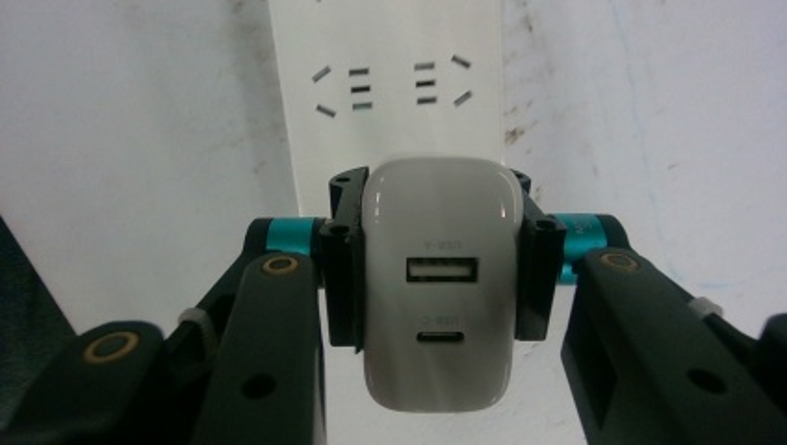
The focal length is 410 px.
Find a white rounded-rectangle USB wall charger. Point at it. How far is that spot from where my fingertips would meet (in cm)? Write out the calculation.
Where the fingertips would meet: pixel (424, 245), depth ≈ 11.2 cm
White rounded-rectangle USB wall charger: pixel (440, 219), depth ≈ 8.9 cm
Ahead = object depth - fingertip depth = 8.9 - 11.2 = -2.3 cm
Right of the fingertips ≈ 0.2 cm
Down from the fingertips ≈ -0.7 cm
Straight-line distance = sqrt(ahead^2 + right^2 + down^2) = sqrt((-2.3)^2 + 0.2^2 + (-0.7)^2) = 2.4 cm
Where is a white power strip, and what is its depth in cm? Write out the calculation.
Position in the image: (392, 62)
Edge pixels: (285, 107), (500, 101)
Size in pixels = sqrt((500 - 285)^2 + (107 - 101)^2) = 215 px
Physical size ≈ 8.3 cm
Distance from the camera = focal length * physical size / size in pixels = 410 * 8.3 / 215 = 15.8 cm
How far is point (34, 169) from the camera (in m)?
0.18
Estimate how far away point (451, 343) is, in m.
0.09
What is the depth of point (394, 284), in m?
0.09
